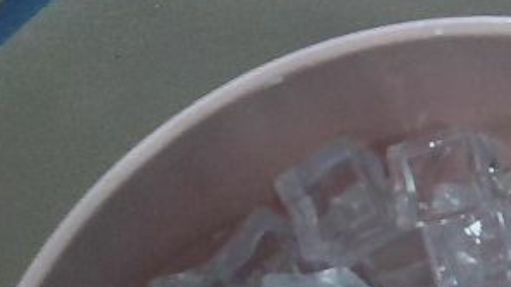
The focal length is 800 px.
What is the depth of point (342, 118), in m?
0.18
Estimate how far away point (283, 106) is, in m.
0.16
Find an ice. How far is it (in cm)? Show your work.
Position in the image: (444, 175)
Endpoints: (396, 186), (496, 165)
Span in the image = sqrt((496 - 396)^2 + (186 - 165)^2) = 102 px
Actual span ≈ 2.5 cm
Distance = focal length * actual span / span in the image = 800 * 2.5 / 102 = 19.6 cm
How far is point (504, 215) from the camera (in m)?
0.19
